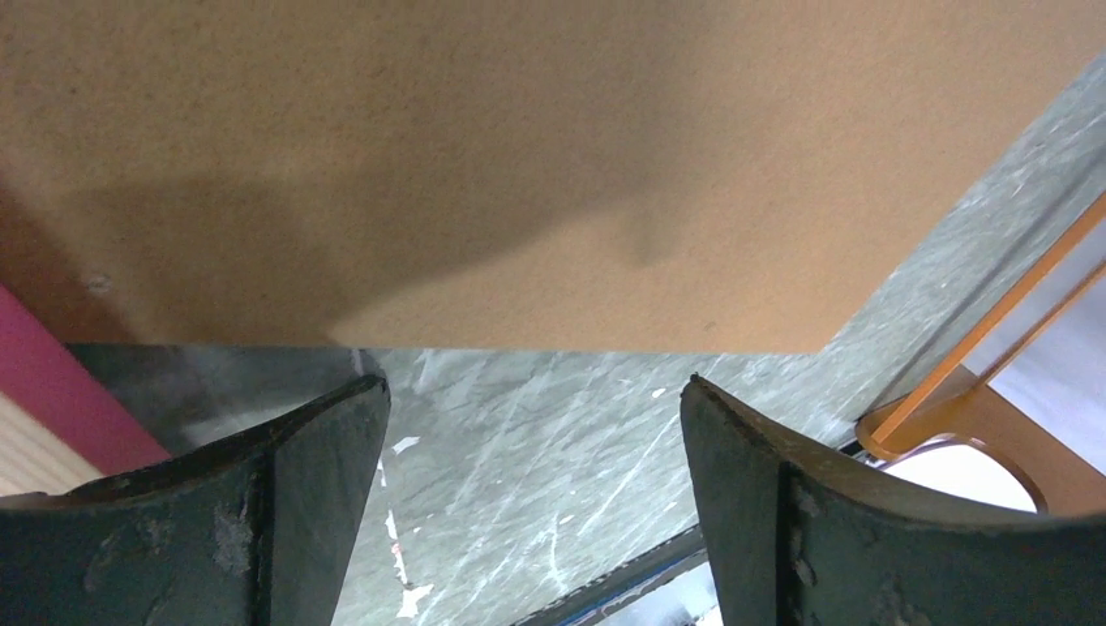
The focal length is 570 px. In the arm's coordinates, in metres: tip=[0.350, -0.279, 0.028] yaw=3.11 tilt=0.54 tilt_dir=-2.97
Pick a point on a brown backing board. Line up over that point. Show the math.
Brown backing board: at (651, 175)
Where the gripper would land: (502, 344)
Gap right in the picture ~ 0.043 m
Gap up in the picture ~ 0.043 m
Picture right, in the arm's axes = (cos(yaw), sin(yaw)) = (cos(3.11), sin(3.11)) = (-1.000, 0.032)
Picture up, in the arm's axes = (-sin(yaw), cos(yaw)) = (-0.032, -1.000)
Move = gap right * picture right + gap up * picture up = 0.043 * (-1.000, 0.032) + 0.043 * (-0.032, -1.000) = (-0.044, -0.042) m
New position = tip + move = (0.350, -0.279) + (-0.044, -0.042) = (0.306, -0.321) m
Distance to move = sqrt((-0.044)**2 + (-0.042)**2) = 0.061 m
Lined up already (within 0.02 m)? 0.061 >= 0.02, so no
